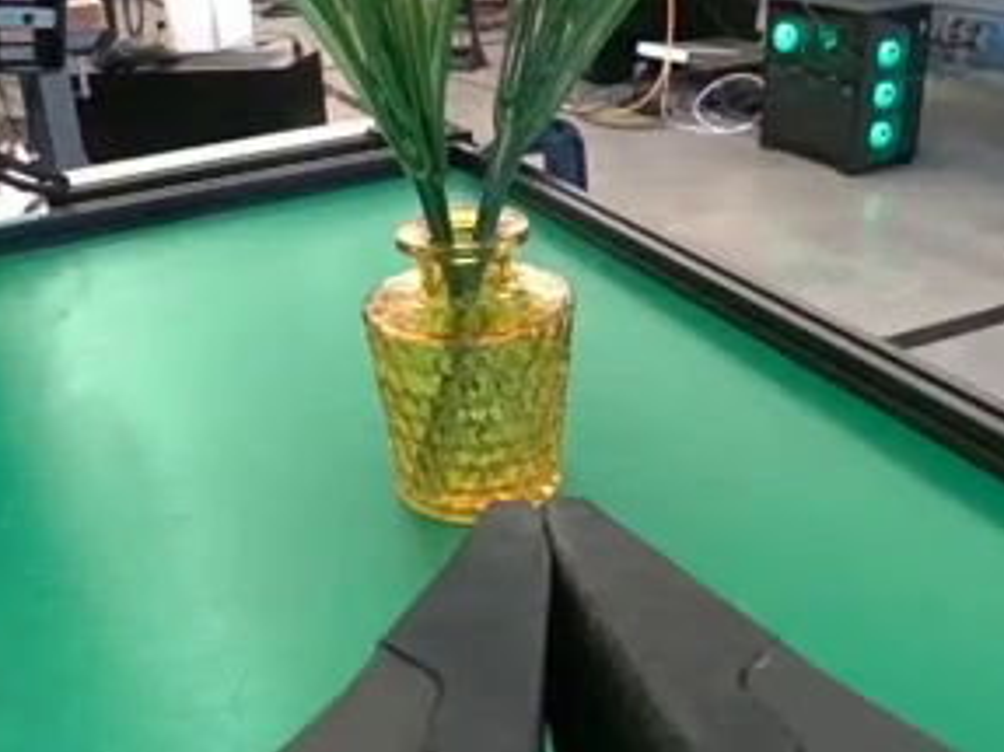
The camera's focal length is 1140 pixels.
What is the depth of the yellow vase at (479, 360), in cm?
39.3
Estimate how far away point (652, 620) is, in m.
0.08
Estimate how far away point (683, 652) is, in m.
0.07
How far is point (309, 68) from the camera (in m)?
2.61
